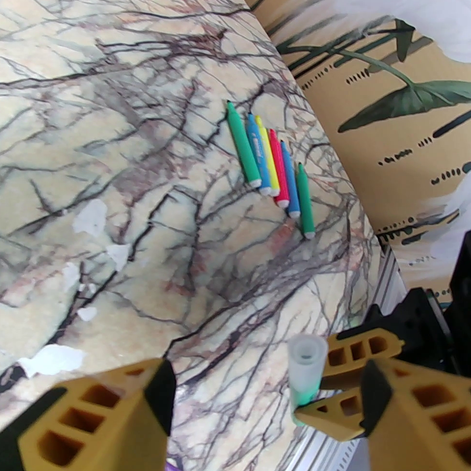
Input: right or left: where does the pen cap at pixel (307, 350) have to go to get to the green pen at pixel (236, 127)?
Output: left
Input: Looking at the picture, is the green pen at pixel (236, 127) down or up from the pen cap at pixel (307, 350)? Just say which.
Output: up
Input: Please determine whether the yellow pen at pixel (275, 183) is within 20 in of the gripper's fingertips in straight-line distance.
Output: yep
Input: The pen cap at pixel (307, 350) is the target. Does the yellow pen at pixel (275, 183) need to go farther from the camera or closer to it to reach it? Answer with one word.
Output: closer
